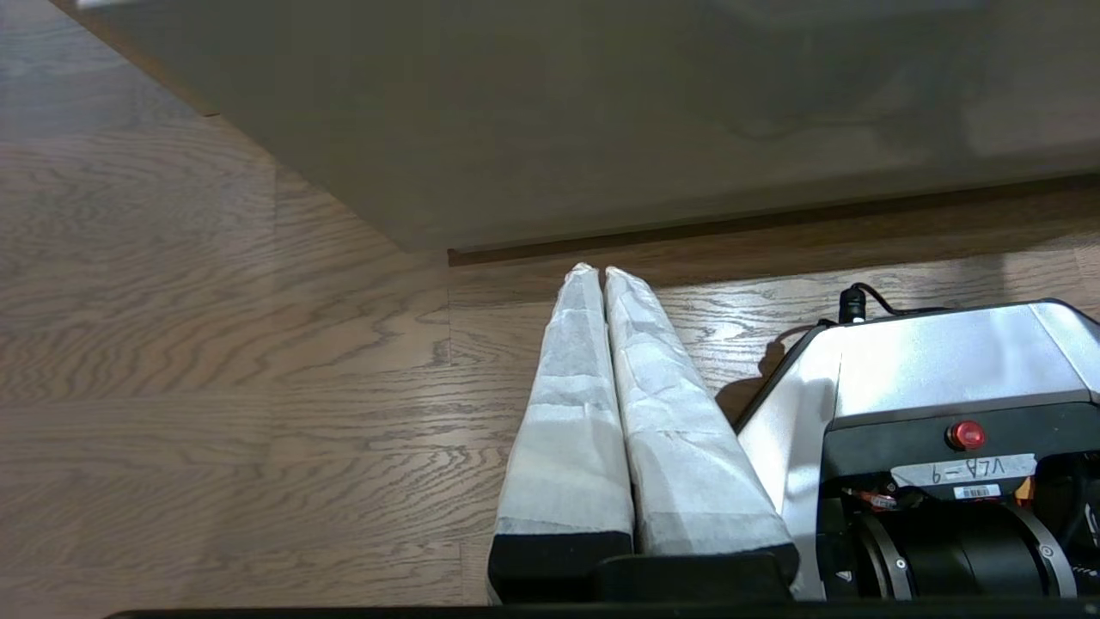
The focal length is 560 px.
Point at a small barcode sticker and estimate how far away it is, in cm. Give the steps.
Position in the image: (968, 491)
Edges: (954, 493), (999, 489)
Apparent span = √((999 − 954)² + (493 − 489)²) = 45 px
Actual span ≈ 4.3 cm
Depth = focal length × actual span ÷ apparent span = 560 × 4.3 ÷ 45 = 53.5 cm
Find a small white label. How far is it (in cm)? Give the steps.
Position in the image: (999, 467)
Edges: (893, 477), (1036, 464)
Apparent span = √((1036 − 893)² + (477 − 464)²) = 144 px
Actual span ≈ 13.5 cm
Depth = focal length × actual span ÷ apparent span = 560 × 13.5 ÷ 144 = 52.5 cm
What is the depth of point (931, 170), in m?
0.700
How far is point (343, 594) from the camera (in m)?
0.847
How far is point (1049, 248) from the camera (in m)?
0.832
